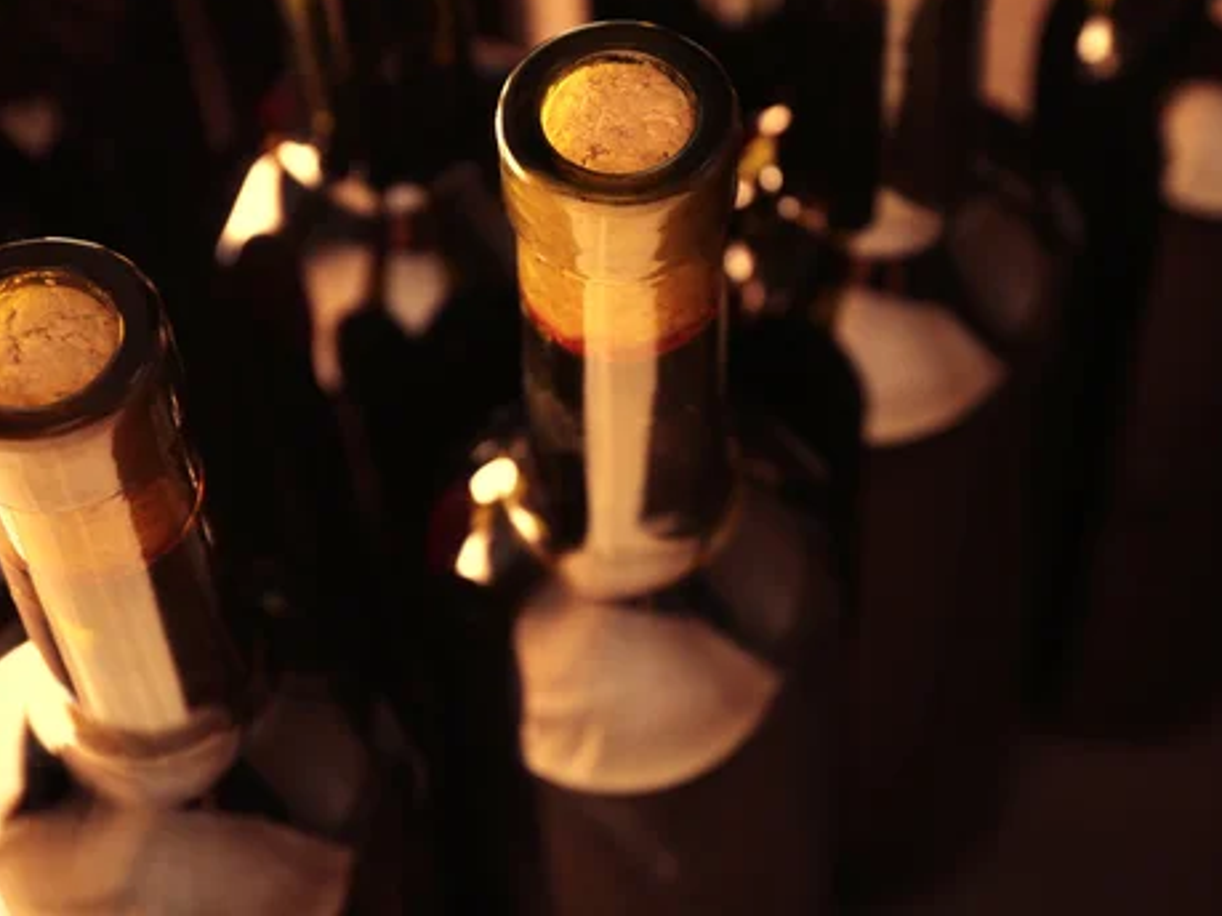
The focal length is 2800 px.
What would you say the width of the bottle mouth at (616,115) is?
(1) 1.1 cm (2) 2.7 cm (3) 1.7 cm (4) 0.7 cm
(2)
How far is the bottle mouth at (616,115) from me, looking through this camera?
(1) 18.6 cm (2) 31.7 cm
(2)
